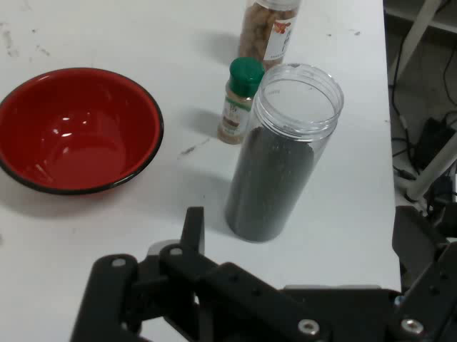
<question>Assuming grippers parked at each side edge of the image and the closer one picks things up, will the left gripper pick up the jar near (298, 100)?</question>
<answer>no</answer>
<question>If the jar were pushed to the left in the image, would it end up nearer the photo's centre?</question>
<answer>yes</answer>
